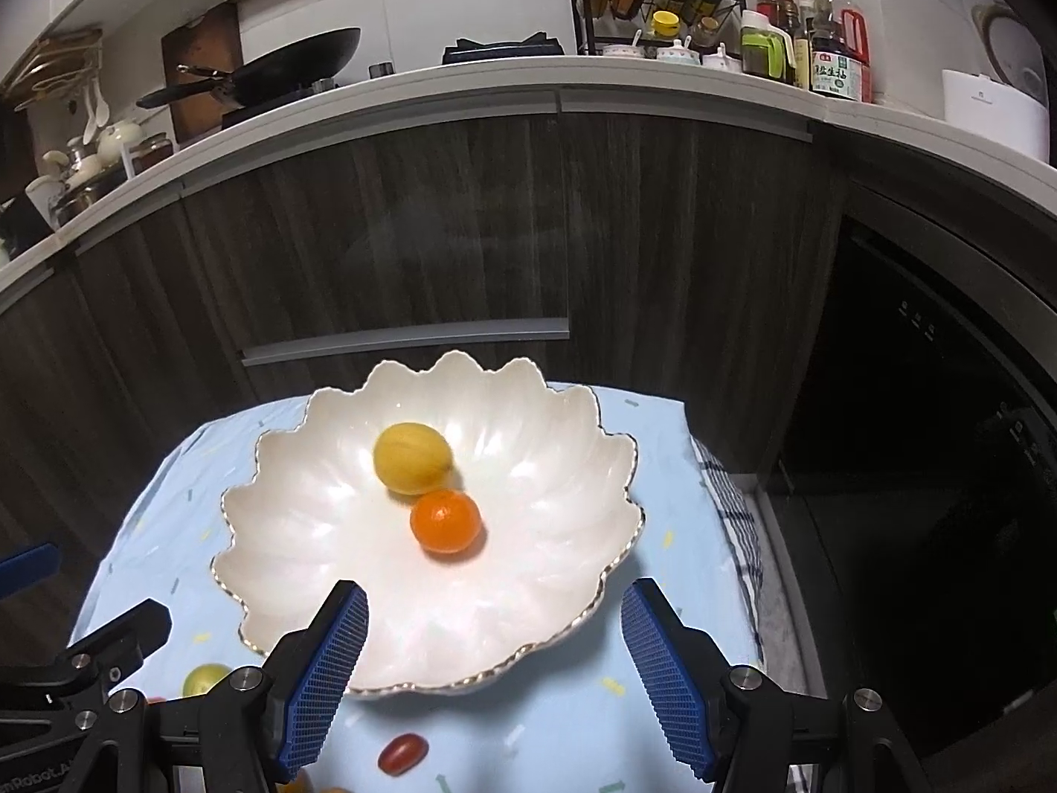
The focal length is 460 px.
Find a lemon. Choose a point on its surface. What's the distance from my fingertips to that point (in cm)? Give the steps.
Where the fingertips would meet: at (497, 590), depth ≈ 12.9 cm
Lemon: at (410, 457), depth ≈ 32.1 cm
Forward = object depth − fingertip depth = 32.1 − 12.9 = 19.2 cm
Right of the fingertips ≈ -5.9 cm
Down from the fingertips ≈ -4.1 cm
Total distance = √(forward² + right² + down²) = √(19.2² + (-5.9)² + (-4.1)²) = 20.5 cm
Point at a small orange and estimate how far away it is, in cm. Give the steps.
Location: (443, 521)
Edges: (413, 532), (479, 510)
Span in pixels = √((479 − 413)² + (532 − 510)²) = 70 px
True span ≈ 4.6 cm
Distance from the camera = focal length × true span / span in pixels = 460 × 4.6 / 70 = 30.2 cm
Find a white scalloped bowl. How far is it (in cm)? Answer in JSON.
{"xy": [538, 464], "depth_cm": 35.0}
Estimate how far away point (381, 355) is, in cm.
71.9
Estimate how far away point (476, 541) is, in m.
0.32
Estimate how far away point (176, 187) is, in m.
0.50
